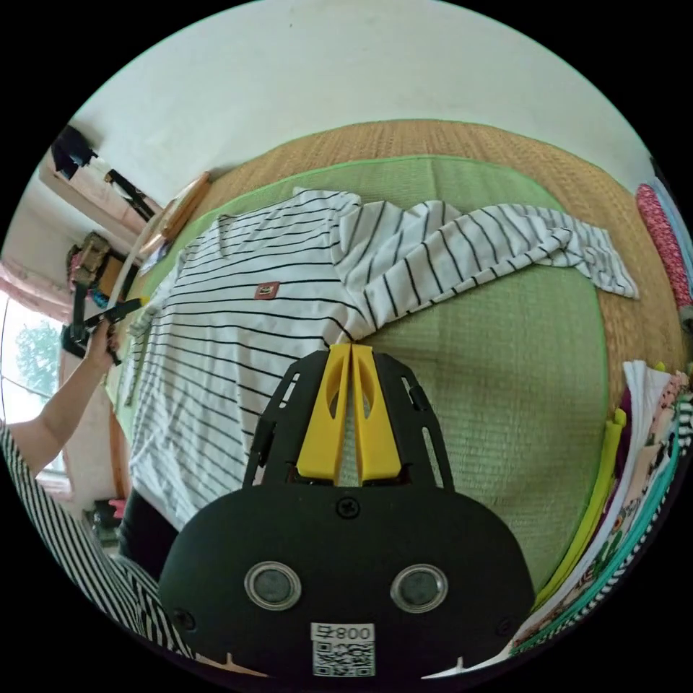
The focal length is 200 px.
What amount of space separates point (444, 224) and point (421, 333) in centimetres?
15.2

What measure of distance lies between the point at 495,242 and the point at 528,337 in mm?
119

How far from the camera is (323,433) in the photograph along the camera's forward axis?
0.070m

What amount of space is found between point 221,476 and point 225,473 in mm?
13

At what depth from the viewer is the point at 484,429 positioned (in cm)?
16.7

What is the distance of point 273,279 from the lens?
288 millimetres

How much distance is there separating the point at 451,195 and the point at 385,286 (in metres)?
0.217

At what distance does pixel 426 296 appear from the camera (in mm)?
208

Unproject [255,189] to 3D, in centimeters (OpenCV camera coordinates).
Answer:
(-26.9, -46.5, 42.8)

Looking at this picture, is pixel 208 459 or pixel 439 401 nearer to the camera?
pixel 439 401

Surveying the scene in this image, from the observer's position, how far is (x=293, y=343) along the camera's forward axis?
24.5cm

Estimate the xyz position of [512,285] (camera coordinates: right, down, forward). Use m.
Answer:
(0.193, -0.080, 0.186)

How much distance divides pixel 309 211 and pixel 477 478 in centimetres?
46.1

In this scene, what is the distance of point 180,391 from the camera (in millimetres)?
320

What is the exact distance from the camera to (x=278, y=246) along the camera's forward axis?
307mm

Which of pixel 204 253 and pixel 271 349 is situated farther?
pixel 204 253

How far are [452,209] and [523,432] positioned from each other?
289mm

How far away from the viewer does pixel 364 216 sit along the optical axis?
0.240 m

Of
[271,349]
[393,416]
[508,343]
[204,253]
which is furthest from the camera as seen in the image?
[204,253]

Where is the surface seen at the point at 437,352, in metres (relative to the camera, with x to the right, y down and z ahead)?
(0.091, 0.000, 0.200)

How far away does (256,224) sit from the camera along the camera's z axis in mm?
362

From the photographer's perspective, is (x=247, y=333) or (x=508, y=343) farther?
(x=247, y=333)

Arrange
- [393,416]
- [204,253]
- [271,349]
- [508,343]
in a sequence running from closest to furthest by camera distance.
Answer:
[393,416], [508,343], [271,349], [204,253]
